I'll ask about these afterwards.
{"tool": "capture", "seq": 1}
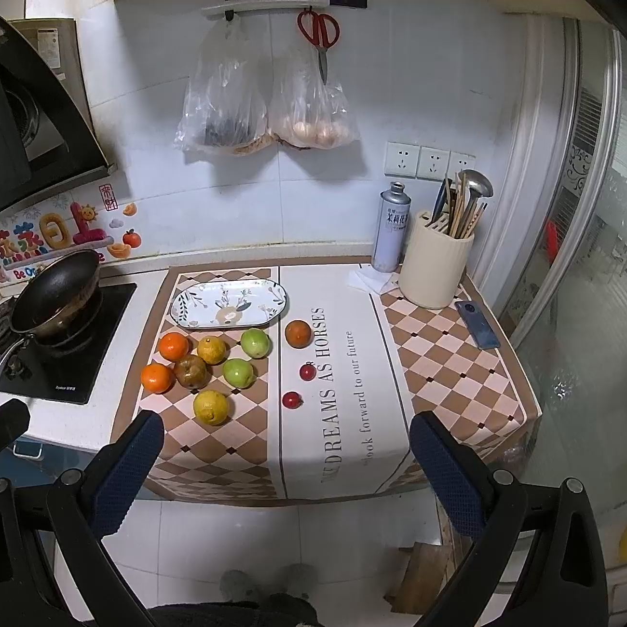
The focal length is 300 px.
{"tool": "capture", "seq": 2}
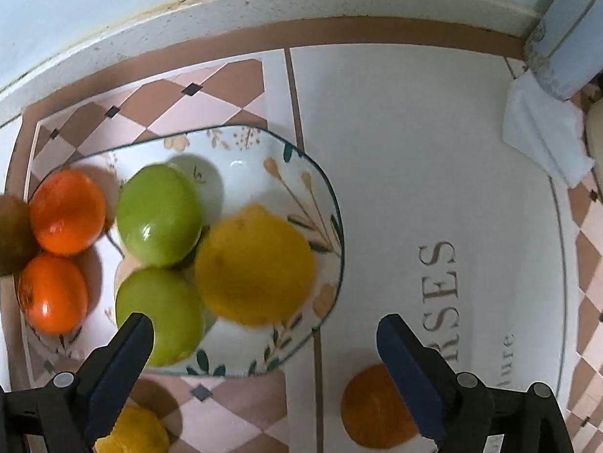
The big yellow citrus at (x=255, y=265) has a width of 2 in.
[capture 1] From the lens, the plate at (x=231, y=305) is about 28 in away.
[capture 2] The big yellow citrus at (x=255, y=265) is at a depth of 5 in.
